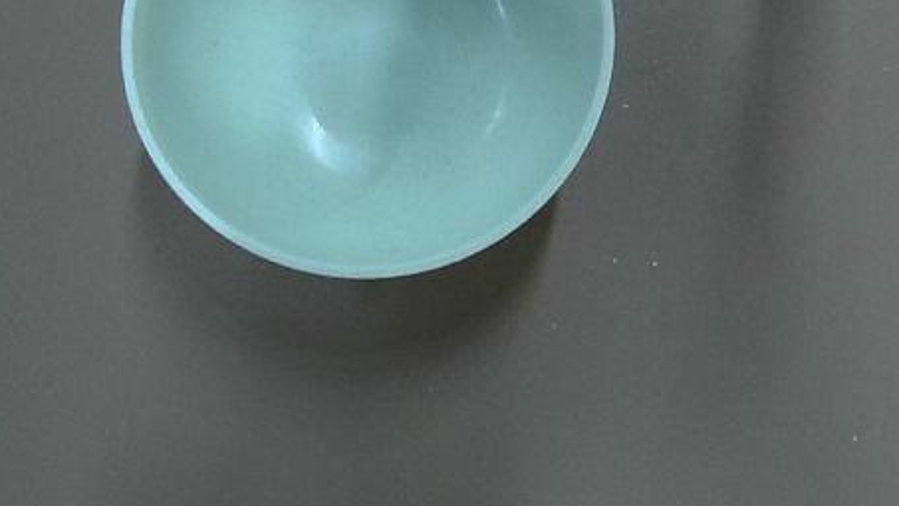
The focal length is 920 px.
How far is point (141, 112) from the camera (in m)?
0.247
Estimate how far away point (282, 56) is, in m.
0.298
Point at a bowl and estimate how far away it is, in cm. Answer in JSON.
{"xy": [370, 22], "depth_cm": 30.5}
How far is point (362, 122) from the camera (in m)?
0.299
